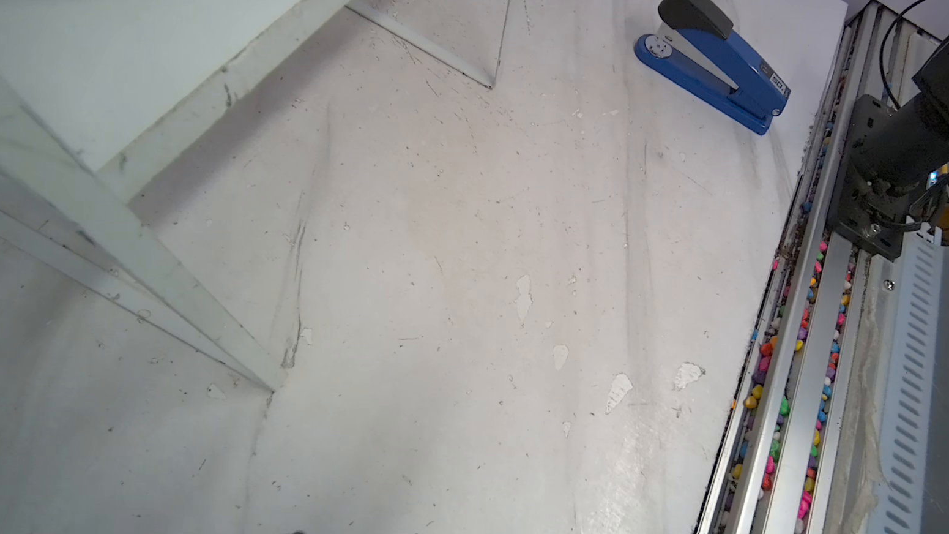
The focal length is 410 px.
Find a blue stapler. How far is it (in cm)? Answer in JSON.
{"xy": [694, 51], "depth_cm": 39.4}
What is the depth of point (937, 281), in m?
0.389
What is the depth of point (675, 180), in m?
0.369
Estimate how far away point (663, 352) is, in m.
0.306
